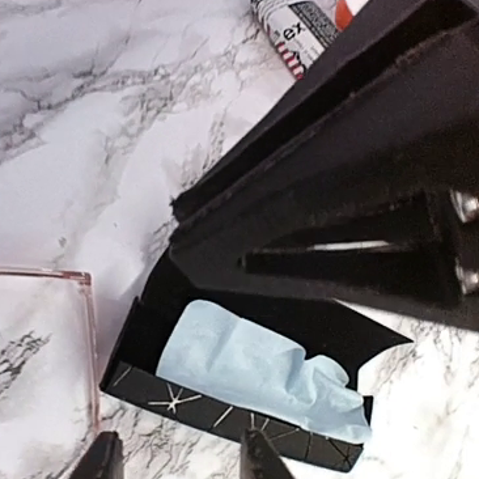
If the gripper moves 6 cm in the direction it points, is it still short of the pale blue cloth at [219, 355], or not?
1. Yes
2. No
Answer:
1. Yes
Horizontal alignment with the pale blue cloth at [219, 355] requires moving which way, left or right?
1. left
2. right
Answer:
2. right
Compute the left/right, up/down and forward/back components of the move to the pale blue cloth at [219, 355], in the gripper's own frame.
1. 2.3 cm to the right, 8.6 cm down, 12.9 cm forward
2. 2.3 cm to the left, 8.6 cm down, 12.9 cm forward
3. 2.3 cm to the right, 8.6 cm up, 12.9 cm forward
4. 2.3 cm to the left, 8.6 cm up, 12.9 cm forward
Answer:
1. 2.3 cm to the right, 8.6 cm down, 12.9 cm forward
